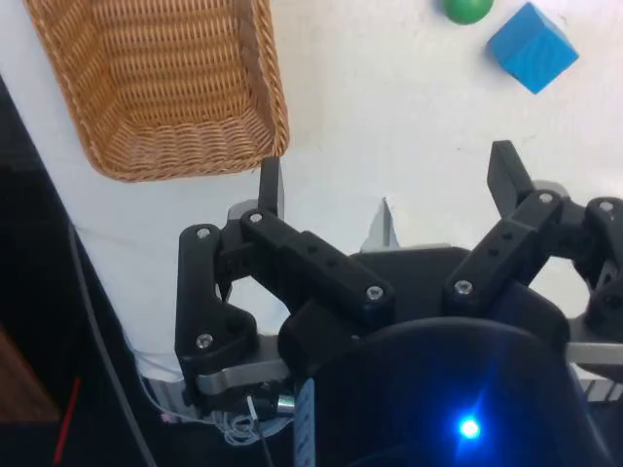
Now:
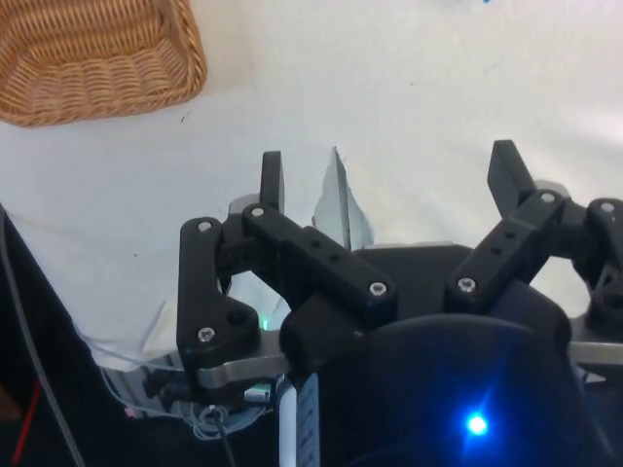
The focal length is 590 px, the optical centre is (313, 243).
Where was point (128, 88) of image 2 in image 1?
[217, 151]
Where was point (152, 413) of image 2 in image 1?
[186, 419]
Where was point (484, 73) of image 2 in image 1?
[523, 142]
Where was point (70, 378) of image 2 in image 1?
[107, 384]
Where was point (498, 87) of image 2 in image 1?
[534, 154]
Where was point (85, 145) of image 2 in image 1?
[163, 190]
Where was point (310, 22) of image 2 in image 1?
[376, 98]
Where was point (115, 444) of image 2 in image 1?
[151, 446]
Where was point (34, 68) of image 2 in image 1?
[132, 129]
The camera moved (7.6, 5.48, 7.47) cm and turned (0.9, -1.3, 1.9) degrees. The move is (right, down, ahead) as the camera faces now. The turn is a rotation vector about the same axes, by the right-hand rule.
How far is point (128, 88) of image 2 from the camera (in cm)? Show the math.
Match in image 1: (217, 151)
Lens distortion: small
Corrected for the turn = (217, 151) rotated by (-0.9, 1.3, -1.9) degrees = (228, 164)
Parallax in x = 228 - 128 = 100 px
Pixels from centre = 228 - 313 = -85 px
Depth = (focal length * move right - pixels from centre * move ahead) / parallax = (590 * 7.6 - (-85) * 7.47) / 100 = (4484 - (-634.95)) / 100 = 5118.95 / 100 = 51.2 cm
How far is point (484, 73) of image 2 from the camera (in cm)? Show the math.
Match in image 1: (523, 142)
Lens distortion: small
Corrected for the turn = (523, 142) rotated by (-0.9, 1.3, -1.9) degrees = (534, 144)
Parallax in y = 144 - 73 = 71 px
Pixels from centre = 144 - 243 = -99 px
Depth = (focal length * move down - pixels from centre * move ahead) / parallax = (590 * 5.48 - (-99) * 7.47) / 71 = (3233.2 - (-739.53)) / 71 = 3972.73 / 71 = 56.0 cm
